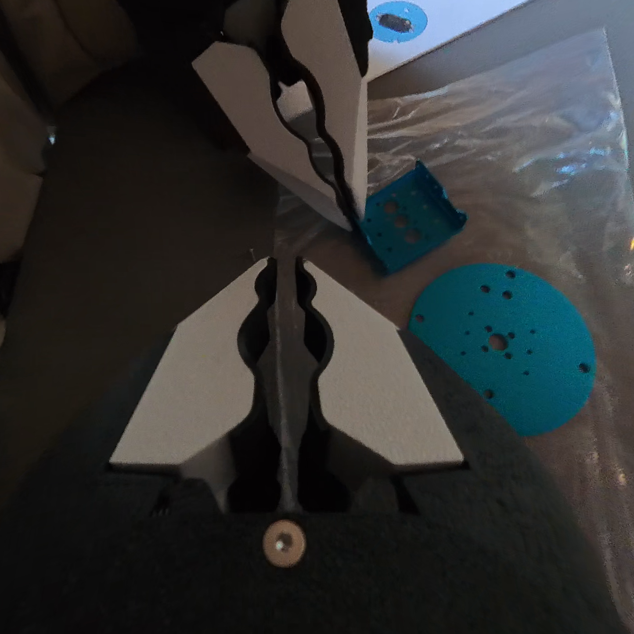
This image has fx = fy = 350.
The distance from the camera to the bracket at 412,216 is 19.0 cm.
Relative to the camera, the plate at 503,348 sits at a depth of 17.1 cm.
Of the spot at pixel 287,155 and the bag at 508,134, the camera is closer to the spot at pixel 287,155.
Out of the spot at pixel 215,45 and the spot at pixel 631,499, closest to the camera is the spot at pixel 215,45.
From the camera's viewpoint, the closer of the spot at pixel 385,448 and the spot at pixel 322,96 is the spot at pixel 385,448.
